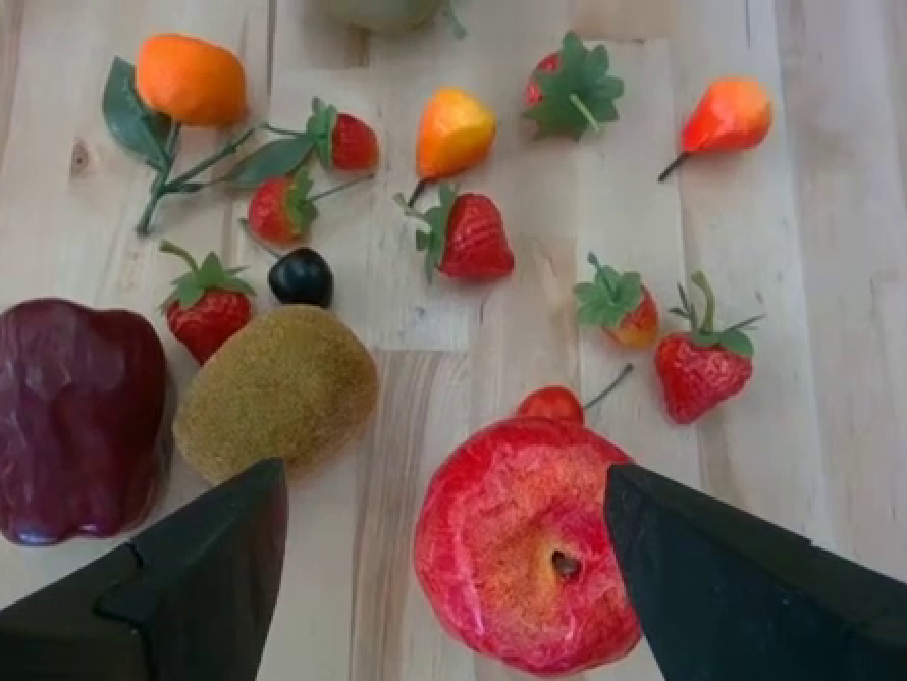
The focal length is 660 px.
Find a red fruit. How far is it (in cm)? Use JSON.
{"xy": [522, 541], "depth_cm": 18.4}
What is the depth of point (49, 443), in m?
0.21
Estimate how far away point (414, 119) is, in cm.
28.4
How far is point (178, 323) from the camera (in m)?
0.25
